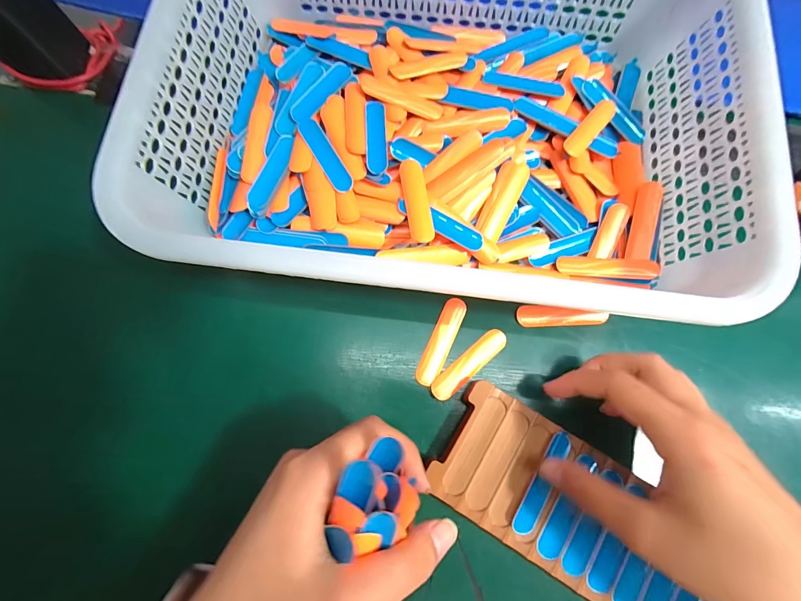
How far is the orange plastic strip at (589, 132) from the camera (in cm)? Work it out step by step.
Edges: (612, 102), (567, 154)
True size: about 5.1 cm
Size in pixels = sqrt((612 - 567)^2 + (154 - 102)^2) = 69 px
Focal length: about 360 px
Depth = focal length * true size / size in pixels = 360 * 5.1 / 69 = 26.6 cm
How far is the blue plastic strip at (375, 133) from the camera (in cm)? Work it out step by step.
Edges: (376, 101), (377, 176)
True size: about 5.4 cm
Size in pixels = sqrt((377 - 376)^2 + (176 - 101)^2) = 75 px
Depth = focal length * true size / size in pixels = 360 * 5.4 / 75 = 25.9 cm
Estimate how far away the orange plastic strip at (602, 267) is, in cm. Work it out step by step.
Edges: (555, 265), (660, 271)
True size: about 7.2 cm
Size in pixels = sqrt((660 - 555)^2 + (271 - 265)^2) = 105 px
Depth = focal length * true size / size in pixels = 360 * 7.2 / 105 = 24.7 cm
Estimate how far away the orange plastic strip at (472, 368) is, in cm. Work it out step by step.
Edges: (433, 396), (503, 332)
True size: about 6.4 cm
Size in pixels = sqrt((503 - 433)^2 + (396 - 332)^2) = 95 px
Depth = focal length * true size / size in pixels = 360 * 6.4 / 95 = 24.3 cm
